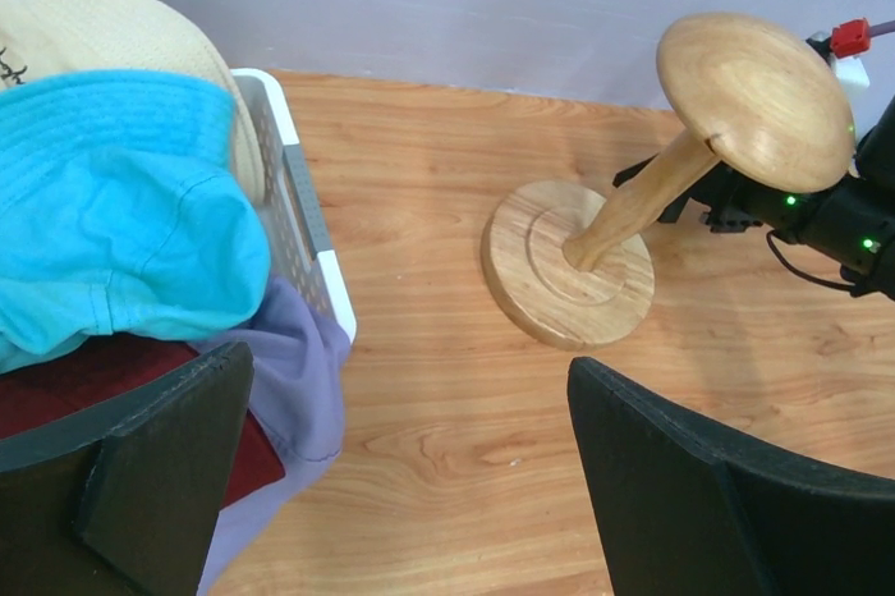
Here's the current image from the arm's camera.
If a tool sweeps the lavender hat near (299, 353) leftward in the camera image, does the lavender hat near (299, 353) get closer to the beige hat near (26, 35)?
Yes

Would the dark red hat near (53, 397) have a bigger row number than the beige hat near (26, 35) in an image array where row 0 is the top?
Yes

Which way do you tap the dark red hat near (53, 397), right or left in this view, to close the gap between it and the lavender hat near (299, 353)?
Right

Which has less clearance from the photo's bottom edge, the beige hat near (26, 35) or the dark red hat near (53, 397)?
The dark red hat

